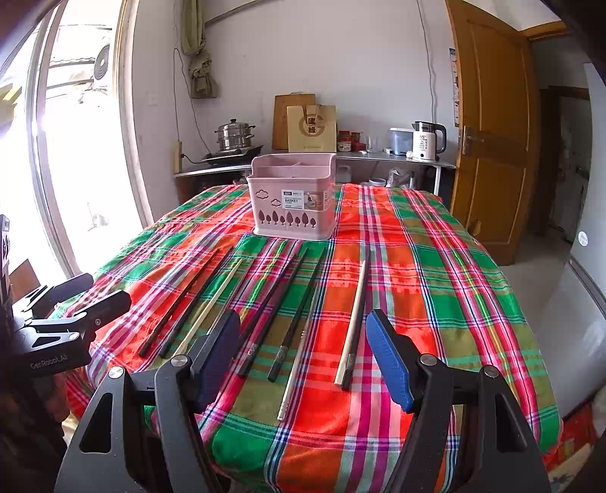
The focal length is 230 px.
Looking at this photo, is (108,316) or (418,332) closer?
(108,316)

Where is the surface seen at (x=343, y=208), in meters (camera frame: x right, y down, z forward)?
(0.099, -0.108, 0.536)

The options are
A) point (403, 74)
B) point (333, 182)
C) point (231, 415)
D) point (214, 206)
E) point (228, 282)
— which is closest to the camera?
point (231, 415)

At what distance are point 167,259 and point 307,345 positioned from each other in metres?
0.307

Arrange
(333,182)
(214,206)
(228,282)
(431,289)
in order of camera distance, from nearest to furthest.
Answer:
(431,289)
(228,282)
(333,182)
(214,206)

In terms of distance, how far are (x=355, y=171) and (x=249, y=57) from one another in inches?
50.23

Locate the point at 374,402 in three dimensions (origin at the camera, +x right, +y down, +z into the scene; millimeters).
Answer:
(61, 123, 158)

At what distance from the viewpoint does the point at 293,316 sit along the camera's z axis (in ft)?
0.833

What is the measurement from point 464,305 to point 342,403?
0.657 feet

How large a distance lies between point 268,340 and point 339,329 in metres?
0.075

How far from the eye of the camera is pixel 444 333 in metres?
0.209

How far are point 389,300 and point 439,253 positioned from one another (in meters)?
0.158

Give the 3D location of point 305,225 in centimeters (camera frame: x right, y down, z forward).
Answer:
(0.7, -5.0, 40.3)

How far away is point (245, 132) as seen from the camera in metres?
1.422

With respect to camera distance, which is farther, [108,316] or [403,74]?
[403,74]

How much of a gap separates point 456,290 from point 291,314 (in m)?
0.225

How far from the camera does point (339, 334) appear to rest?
22.9 cm

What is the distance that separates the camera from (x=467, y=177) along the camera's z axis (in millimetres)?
1106

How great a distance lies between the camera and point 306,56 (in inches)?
50.01

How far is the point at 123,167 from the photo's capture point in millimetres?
1092

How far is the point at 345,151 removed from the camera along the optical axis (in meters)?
1.454

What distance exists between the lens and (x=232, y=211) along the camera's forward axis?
0.548 metres

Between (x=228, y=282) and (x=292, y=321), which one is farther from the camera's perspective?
(x=228, y=282)
